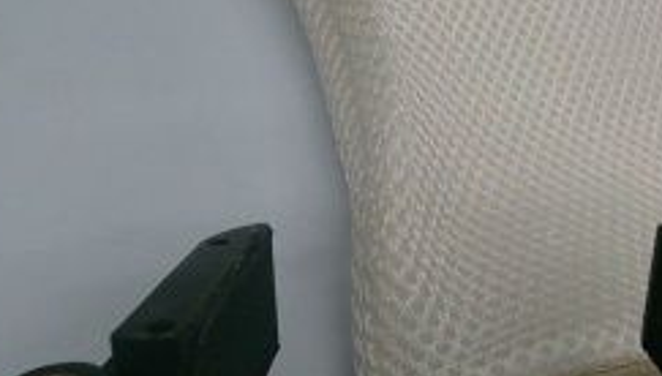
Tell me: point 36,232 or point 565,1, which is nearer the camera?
Point 36,232 is closer to the camera.
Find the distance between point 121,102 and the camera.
Approximately 0.161 metres.
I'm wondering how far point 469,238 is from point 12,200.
0.107 metres or so.
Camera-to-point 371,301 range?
0.131 metres.
